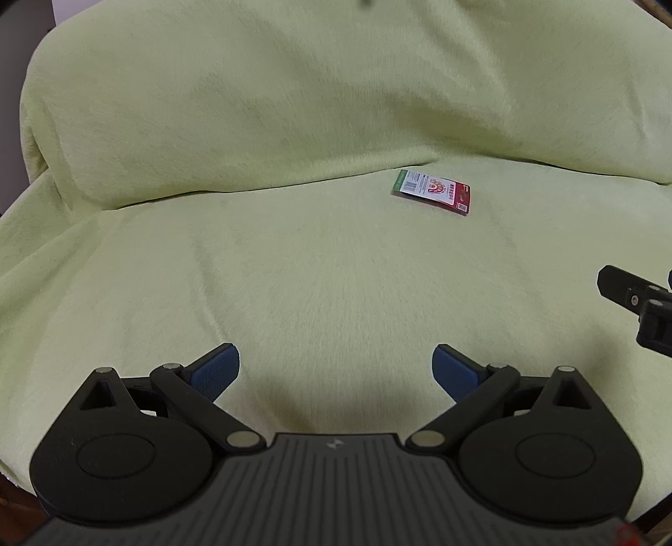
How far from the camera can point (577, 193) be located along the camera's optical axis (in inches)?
18.56

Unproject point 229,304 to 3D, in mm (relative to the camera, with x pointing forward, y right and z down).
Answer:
(356, -127, 35)

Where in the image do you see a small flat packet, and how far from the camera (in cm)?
(433, 191), 47.3 cm

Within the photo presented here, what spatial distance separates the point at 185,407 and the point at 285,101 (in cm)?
46.9

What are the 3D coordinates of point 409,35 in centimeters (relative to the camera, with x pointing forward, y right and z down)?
(35.8, 10.4, -35.2)

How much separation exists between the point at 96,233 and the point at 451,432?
663mm

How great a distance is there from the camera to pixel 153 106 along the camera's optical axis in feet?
1.302

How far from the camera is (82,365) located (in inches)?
11.75

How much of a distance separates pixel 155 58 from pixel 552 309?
0.662 m

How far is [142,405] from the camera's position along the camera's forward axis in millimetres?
83

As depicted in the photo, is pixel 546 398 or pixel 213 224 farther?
pixel 213 224

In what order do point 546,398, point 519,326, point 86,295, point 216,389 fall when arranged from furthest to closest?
point 86,295, point 519,326, point 216,389, point 546,398

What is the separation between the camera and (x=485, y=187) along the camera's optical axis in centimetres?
49.0

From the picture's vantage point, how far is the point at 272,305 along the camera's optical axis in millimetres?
355

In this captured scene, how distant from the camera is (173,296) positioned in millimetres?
367

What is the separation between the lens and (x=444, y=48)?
372 millimetres

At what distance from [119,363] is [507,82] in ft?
2.309

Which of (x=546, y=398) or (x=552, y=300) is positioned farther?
(x=552, y=300)

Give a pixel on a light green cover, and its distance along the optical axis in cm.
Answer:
(293,273), 38.5 cm
